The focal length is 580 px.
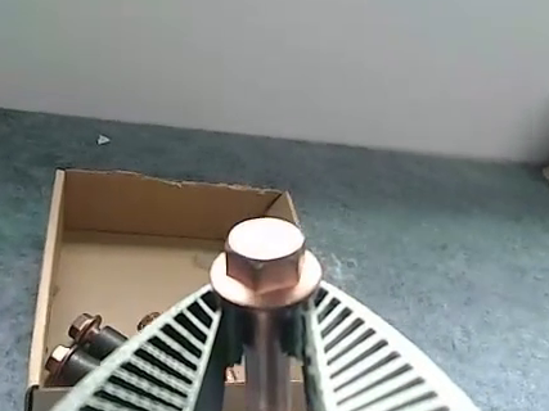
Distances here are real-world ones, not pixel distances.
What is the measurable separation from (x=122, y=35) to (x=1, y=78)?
100mm

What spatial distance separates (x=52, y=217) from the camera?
1.067 feet

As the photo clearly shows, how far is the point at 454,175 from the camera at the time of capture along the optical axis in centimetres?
60.4

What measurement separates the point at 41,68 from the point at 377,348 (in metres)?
0.430

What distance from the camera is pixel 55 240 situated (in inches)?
12.57

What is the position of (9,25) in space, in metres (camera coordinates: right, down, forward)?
(-0.194, -0.132, 0.430)

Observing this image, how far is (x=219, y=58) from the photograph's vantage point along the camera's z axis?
0.486 m

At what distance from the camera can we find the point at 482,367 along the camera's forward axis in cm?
40.3

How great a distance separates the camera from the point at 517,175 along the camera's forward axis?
0.647m

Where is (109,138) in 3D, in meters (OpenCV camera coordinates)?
(-0.135, -0.056, 0.481)

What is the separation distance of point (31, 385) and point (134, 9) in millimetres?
296

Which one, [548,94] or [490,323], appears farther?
[548,94]

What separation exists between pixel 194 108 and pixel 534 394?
0.349 metres

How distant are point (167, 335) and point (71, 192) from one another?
0.284 meters

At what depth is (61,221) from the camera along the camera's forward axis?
35.6cm

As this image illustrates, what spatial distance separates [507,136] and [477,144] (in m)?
0.035

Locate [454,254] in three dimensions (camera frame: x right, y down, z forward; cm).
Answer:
(15.4, 4.2, 49.6)

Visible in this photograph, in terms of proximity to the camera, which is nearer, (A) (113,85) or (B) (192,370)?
(B) (192,370)

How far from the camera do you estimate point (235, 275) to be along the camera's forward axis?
0.379 ft

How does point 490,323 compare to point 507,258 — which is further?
point 507,258

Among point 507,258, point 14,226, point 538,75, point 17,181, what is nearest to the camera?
point 14,226

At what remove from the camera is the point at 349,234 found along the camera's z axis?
1.559 ft

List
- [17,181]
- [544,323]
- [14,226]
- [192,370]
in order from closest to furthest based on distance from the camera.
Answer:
[192,370], [14,226], [17,181], [544,323]
